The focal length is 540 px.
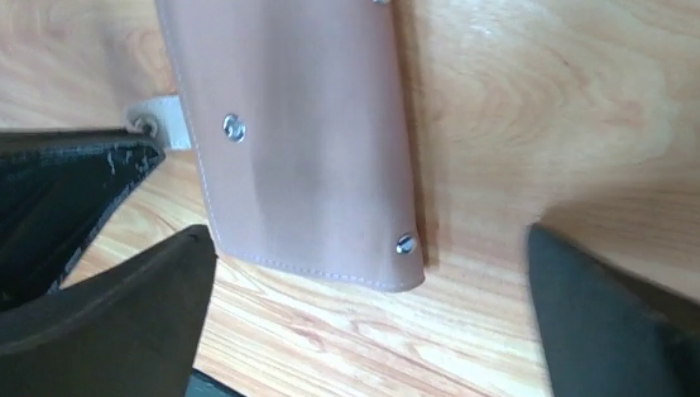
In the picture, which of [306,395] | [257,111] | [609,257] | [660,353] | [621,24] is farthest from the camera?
[306,395]

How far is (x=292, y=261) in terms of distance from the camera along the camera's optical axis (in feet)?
0.612

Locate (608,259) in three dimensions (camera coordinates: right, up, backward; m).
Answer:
(0.068, -0.016, -0.141)

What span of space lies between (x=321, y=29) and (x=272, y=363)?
16.2cm

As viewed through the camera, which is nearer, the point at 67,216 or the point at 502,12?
the point at 502,12

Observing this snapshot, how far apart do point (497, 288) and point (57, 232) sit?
153 mm

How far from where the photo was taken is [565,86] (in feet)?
0.424

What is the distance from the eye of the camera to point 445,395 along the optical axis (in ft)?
0.641

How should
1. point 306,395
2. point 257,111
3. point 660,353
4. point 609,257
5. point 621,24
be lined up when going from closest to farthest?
1. point 660,353
2. point 621,24
3. point 609,257
4. point 257,111
5. point 306,395

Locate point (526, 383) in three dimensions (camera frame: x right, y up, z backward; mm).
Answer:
(38, -40, -116)

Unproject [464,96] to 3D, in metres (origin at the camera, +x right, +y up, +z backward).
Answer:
(0.031, 0.028, -0.146)

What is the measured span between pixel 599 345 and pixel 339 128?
0.317 ft

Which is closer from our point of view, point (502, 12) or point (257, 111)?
point (502, 12)

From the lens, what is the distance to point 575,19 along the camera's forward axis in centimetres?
12.2

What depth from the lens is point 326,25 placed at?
0.475 ft

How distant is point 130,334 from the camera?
81 mm

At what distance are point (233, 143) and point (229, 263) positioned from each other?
2.30 inches

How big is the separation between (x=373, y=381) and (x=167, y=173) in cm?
12.3

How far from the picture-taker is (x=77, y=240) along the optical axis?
0.662 feet

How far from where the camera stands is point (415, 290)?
0.184 meters

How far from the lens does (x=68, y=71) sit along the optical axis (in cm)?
25.1

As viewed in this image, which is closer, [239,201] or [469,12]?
[469,12]

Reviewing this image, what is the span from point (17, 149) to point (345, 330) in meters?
0.130
